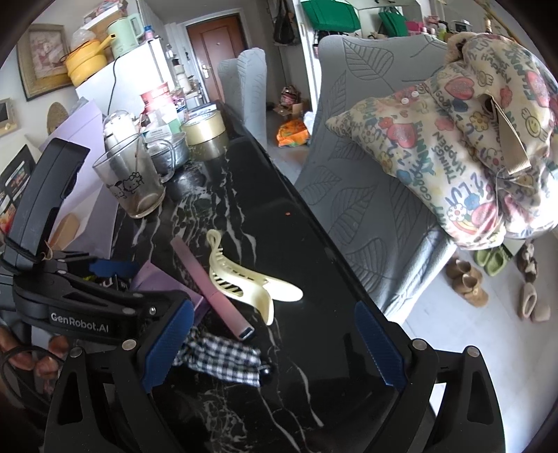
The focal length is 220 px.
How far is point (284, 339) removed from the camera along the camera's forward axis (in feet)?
0.457

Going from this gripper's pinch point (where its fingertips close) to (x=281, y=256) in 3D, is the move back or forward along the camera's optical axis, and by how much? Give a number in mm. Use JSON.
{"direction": "forward", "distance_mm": 60}

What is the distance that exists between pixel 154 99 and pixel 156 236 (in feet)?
1.431

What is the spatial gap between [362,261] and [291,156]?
1.593 meters

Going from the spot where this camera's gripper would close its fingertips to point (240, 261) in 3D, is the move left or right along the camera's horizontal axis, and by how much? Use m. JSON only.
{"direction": "left", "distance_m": 0.032}

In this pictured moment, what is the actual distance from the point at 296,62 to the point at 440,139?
2.192m

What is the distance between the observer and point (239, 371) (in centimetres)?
11.7

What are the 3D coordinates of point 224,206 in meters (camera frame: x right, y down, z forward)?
(-0.060, -0.039, 0.254)

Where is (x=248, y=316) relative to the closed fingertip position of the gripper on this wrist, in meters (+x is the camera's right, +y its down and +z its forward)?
(-0.021, 0.024, 0.027)

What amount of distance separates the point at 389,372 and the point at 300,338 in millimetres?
81

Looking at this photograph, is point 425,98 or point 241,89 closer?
point 425,98

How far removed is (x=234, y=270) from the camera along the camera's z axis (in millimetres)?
156

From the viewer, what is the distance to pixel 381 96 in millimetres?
265

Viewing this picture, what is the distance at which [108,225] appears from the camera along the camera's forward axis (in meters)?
0.271

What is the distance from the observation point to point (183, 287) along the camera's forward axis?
0.165 metres

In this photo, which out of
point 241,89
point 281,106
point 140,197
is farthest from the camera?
point 281,106

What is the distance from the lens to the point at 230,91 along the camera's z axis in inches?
27.26

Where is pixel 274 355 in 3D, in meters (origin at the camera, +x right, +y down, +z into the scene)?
(0.000, 0.081, 0.133)

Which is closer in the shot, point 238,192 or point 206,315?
point 206,315

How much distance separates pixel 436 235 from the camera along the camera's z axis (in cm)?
21.3

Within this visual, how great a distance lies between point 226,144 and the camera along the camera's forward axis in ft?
1.305

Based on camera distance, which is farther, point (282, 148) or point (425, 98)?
point (282, 148)

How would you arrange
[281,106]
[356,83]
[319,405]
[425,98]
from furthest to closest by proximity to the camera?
[281,106] > [356,83] > [425,98] > [319,405]

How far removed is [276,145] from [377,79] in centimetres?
178.8

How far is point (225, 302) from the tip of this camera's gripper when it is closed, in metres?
0.046

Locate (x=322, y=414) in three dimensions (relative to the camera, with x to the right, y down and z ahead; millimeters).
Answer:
(30, 111, 99)

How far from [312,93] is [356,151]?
5.627 ft
